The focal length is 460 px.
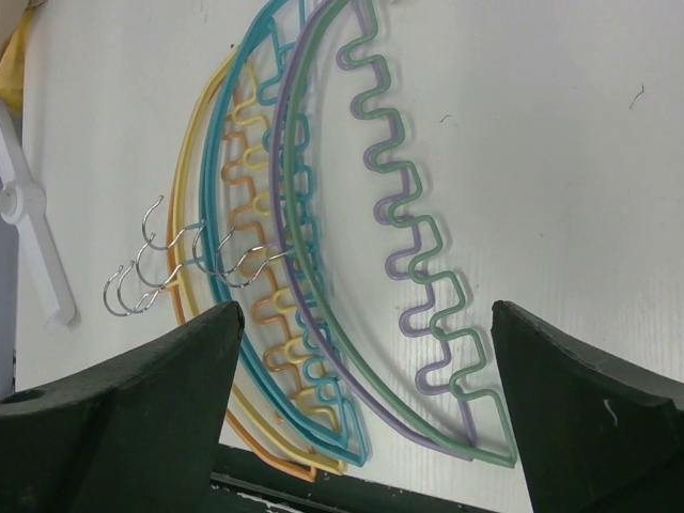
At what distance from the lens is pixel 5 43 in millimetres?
635

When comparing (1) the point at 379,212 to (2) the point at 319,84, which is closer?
(1) the point at 379,212

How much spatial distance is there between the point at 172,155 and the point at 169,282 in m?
0.14

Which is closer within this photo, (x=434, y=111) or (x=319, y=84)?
(x=434, y=111)

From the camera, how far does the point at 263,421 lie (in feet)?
1.44

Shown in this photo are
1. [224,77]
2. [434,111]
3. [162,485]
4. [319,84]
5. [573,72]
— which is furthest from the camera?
[224,77]

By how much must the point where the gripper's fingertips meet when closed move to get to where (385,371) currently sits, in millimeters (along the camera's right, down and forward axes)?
(29, 80, 240)

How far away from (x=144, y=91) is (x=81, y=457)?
55.0 centimetres

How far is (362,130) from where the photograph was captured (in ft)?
1.32

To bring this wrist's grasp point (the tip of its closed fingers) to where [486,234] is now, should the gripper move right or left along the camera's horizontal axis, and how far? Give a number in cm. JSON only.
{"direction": "right", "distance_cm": 10.4}

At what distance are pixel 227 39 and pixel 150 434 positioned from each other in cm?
47.6

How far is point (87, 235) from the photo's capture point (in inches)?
23.01

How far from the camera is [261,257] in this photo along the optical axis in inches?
17.80

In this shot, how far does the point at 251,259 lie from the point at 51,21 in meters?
0.46

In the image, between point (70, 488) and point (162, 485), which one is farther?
point (162, 485)

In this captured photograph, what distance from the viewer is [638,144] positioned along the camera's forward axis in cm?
30.2

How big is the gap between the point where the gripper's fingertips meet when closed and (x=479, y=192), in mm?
237

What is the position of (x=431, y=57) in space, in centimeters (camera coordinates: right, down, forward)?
(7.4, -16.4, 37.5)

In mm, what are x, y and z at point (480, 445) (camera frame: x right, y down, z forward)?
(107, 146, 349)

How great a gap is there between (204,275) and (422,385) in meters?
0.25

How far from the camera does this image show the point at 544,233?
0.33m

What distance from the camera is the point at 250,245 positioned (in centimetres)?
45.8

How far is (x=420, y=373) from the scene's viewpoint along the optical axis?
0.37 m

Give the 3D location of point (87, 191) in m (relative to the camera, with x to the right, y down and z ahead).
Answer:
(-0.313, -0.080, 0.586)

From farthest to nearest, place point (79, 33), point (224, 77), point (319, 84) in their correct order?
point (79, 33), point (224, 77), point (319, 84)

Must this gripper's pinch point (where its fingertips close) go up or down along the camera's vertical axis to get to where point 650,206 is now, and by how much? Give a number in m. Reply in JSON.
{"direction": "up", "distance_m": 0.051}

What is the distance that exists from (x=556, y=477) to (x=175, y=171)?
19.47 inches
